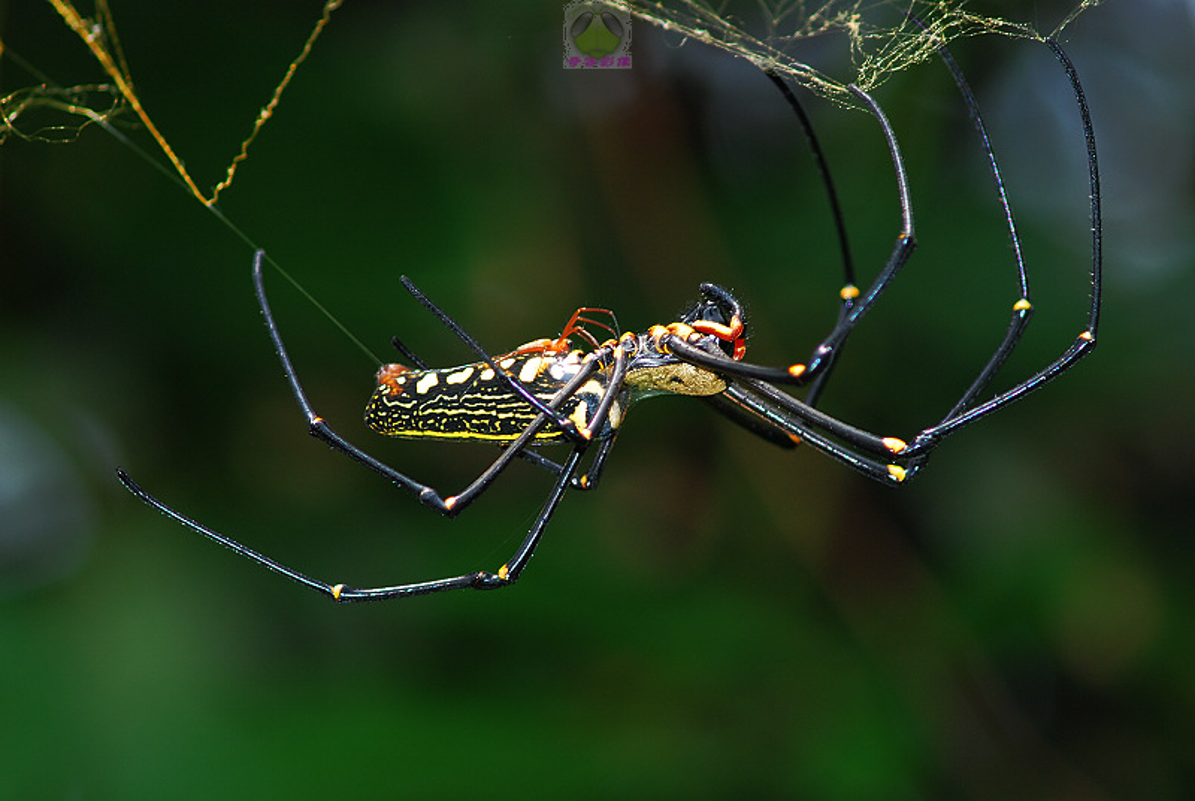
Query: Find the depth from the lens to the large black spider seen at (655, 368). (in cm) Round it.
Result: about 18 centimeters
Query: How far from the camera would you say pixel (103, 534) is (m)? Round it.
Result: about 0.22 meters
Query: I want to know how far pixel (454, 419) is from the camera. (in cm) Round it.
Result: about 17 centimeters
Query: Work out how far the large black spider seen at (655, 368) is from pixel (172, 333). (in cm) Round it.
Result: about 9 centimeters
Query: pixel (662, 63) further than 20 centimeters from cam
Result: yes
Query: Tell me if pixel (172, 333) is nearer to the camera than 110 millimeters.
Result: no
